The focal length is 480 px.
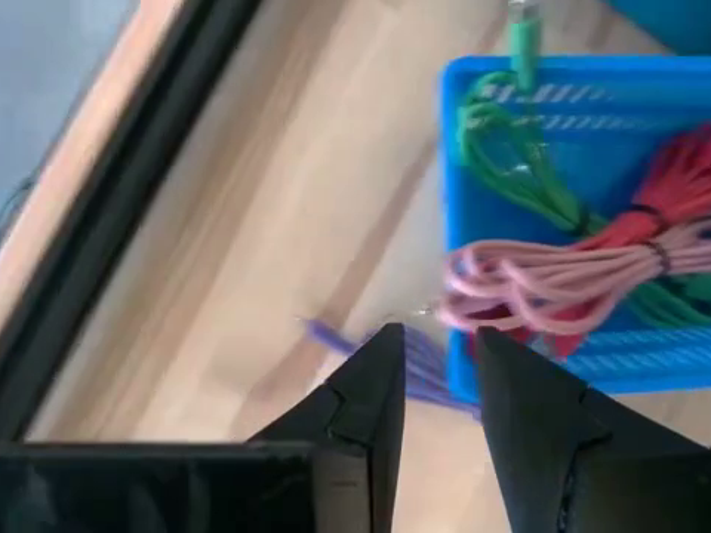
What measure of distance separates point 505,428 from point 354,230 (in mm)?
138

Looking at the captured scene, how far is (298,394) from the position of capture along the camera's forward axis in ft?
0.693

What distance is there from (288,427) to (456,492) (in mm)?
177

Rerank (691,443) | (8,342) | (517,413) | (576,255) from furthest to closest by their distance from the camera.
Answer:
(8,342) → (576,255) → (517,413) → (691,443)

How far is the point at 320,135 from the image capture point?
0.210 m

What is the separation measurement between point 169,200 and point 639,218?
0.189 meters

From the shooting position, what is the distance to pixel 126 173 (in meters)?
0.198

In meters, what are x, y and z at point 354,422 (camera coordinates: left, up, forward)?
(0.000, -0.021, 0.063)

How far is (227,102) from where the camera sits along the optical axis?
0.686 feet

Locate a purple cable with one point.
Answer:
(424, 381)

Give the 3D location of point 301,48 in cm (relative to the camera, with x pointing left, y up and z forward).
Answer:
(2.3, 9.3, 20.9)

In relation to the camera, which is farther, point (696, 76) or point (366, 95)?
point (366, 95)

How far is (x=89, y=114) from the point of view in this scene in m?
0.202

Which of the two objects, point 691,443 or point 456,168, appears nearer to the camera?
point 691,443

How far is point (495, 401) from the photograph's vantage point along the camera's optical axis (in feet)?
0.285

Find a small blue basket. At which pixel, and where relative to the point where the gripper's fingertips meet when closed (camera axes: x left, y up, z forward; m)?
(624, 363), offset (-0.077, -0.015, 0.058)

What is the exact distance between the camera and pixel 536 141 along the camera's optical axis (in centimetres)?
17.0

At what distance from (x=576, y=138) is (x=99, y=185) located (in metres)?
0.195

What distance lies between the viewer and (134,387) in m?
0.212
